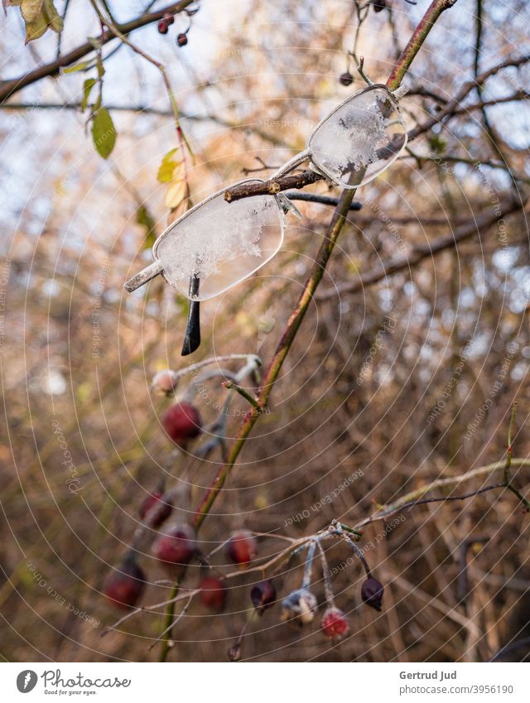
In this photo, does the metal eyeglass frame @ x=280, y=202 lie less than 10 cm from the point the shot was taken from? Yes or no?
No
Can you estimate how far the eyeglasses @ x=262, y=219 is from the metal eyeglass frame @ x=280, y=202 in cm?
Roughly 1.1 cm
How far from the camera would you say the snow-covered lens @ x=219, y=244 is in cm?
Roughly 32.4 cm
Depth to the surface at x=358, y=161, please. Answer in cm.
Roughly 32.8 cm
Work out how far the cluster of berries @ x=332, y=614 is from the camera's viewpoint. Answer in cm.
Roughly 30.9 cm
